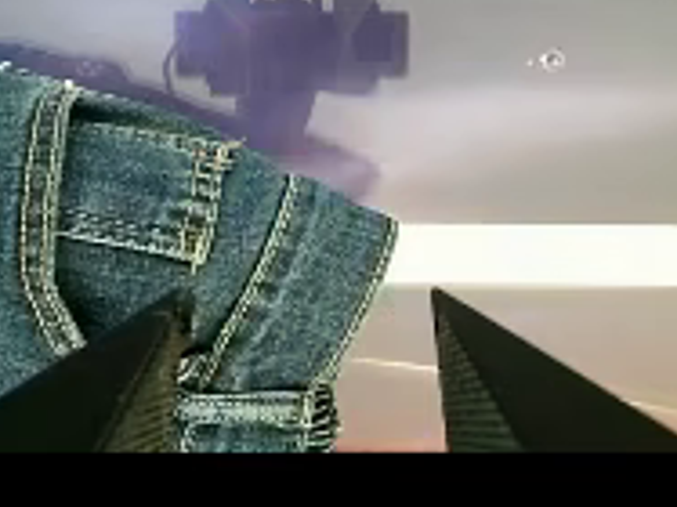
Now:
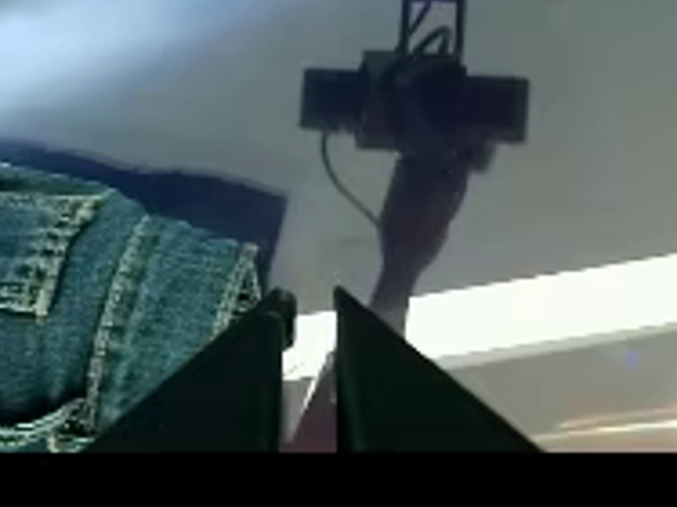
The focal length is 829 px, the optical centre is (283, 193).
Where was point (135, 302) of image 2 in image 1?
[292, 260]
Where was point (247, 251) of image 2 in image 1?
[393, 220]
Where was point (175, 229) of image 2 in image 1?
[326, 189]
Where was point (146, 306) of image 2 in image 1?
[301, 265]
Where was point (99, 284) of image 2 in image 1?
[256, 237]
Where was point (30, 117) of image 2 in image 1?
[118, 25]
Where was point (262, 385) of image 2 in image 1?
on the gripper
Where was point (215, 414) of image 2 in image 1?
on the gripper
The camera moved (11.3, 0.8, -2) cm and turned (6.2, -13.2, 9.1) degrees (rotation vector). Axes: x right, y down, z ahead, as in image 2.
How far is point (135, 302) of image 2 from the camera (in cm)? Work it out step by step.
Same point in image 1: (292, 260)
Lens distortion: small
Corrected for the turn = (292, 260) rotated by (-6.2, 13.2, -9.1) degrees = (506, 337)
Shift in x = 506 - 135 = 371 px
Pixels from centre = 506 - 283 = 223 px
Depth = (focal length × move right - pixels from centre × move ahead) / shift = (829 × 11.3 - 223 × (-2)) / 371 = (9367.7 - (-446)) / 371 = 9813.7 / 371 = 26.5 cm
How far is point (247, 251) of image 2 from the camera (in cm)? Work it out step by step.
Same point in image 1: (393, 220)
Lens distortion: small
Corrected for the turn = (393, 220) rotated by (-6.2, 13.2, -9.1) degrees = (609, 280)
Shift in x = 609 - 247 = 362 px
Pixels from centre = 609 - 283 = 326 px
Depth = (focal length × move right - pixels from centre × move ahead) / shift = (829 × 11.3 - 326 × (-2)) / 362 = (9367.7 - (-652)) / 362 = 10019.7 / 362 = 27.7 cm
